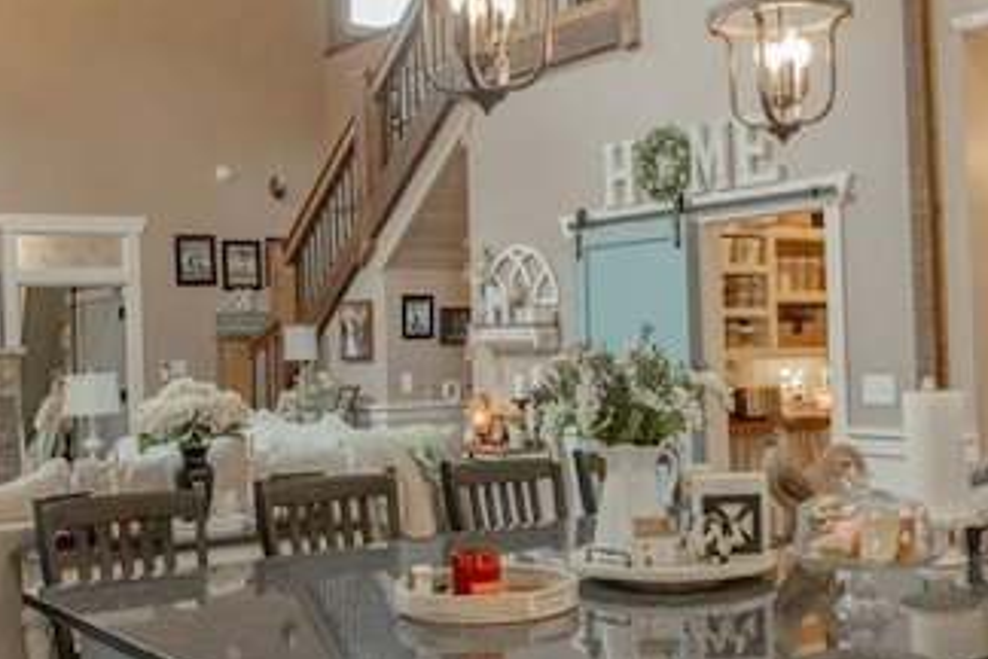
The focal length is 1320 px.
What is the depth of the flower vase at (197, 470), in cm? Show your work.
Endpoints: (207, 444), (203, 503)
True size: about 22.7 cm
Size in pixels = sqrt((207 - 203)^2 + (503 - 444)^2) = 59 px
Distance = focal length * true size / size in pixels = 1320 * 22.7 / 59 = 507.9 cm
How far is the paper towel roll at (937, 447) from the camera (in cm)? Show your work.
Endpoints: (934, 387), (939, 522)
True size: about 31.8 cm
Size in pixels = sqrt((939 - 934)^2 + (522 - 387)^2) = 135 px
Distance = focal length * true size / size in pixels = 1320 * 31.8 / 135 = 310.9 cm
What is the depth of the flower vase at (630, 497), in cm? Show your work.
Endpoints: (630, 443), (630, 550)
True size: about 23.2 cm
Size in pixels = 550 - 443 = 107 px
Distance = focal length * true size / size in pixels = 1320 * 23.2 / 107 = 286.2 cm
